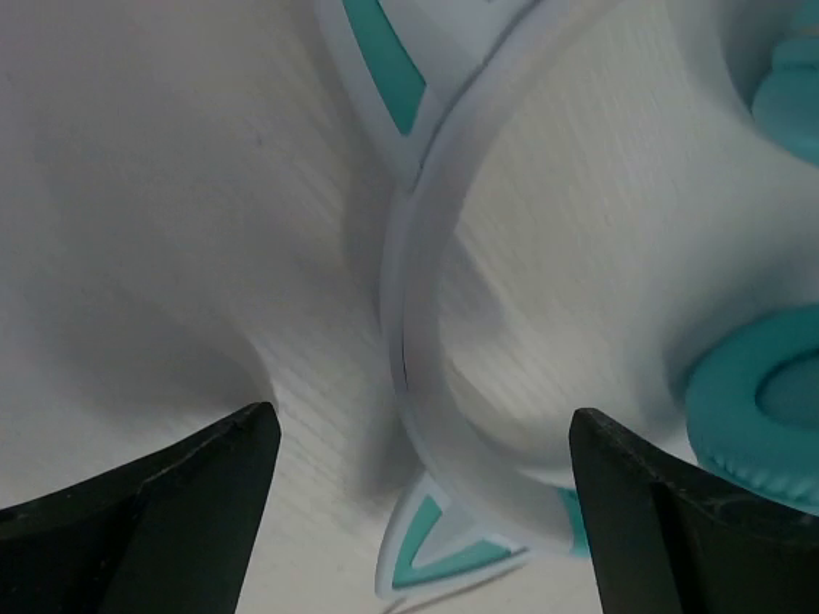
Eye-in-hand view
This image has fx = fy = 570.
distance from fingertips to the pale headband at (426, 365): 0.6in
